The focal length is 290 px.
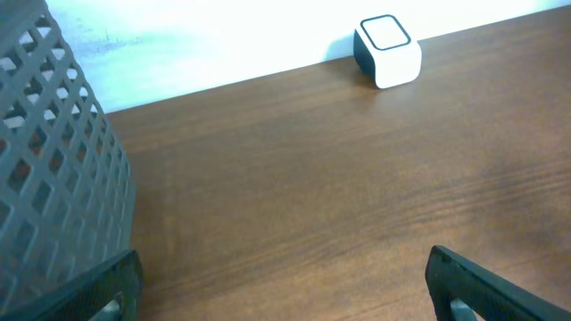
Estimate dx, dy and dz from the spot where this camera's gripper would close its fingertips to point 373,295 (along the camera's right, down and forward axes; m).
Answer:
(0.089, 0.103, 0.197)

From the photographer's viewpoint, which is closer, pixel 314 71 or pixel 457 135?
pixel 457 135

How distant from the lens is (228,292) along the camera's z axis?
1.016ft

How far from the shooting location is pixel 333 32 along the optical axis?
1.978ft

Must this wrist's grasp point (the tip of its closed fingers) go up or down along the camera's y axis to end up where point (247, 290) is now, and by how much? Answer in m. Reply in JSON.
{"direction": "down", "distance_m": 0.105}

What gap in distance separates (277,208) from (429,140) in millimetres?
250

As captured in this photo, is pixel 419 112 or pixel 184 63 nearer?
pixel 419 112

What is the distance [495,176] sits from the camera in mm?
373

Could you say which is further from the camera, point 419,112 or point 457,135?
point 419,112

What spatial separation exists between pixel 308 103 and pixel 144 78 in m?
0.333

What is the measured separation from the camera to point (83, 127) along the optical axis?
0.948ft

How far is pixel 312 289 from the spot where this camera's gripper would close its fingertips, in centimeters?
23.2

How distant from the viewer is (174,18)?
516 mm

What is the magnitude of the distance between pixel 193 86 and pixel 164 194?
28.7 centimetres

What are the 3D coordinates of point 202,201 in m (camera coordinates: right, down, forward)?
(-0.114, 0.056, 0.398)

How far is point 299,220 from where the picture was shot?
361 millimetres

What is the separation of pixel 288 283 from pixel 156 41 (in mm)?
486

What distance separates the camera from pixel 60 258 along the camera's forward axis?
0.212 metres

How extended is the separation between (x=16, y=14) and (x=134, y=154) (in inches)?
11.17

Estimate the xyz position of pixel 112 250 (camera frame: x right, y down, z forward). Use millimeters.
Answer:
(-182, 93, 301)

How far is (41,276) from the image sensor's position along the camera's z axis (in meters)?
0.189

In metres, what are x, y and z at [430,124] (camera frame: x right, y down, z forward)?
(0.227, -0.058, 0.454)

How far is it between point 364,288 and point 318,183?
147 millimetres

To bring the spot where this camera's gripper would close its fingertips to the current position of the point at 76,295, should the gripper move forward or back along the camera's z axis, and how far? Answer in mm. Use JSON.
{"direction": "back", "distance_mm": 29}

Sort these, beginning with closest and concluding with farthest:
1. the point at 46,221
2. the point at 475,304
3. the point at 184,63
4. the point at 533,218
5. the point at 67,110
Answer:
the point at 475,304 → the point at 46,221 → the point at 67,110 → the point at 533,218 → the point at 184,63

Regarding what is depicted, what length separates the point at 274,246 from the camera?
34.1cm

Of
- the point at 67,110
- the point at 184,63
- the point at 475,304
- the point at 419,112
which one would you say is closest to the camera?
the point at 475,304
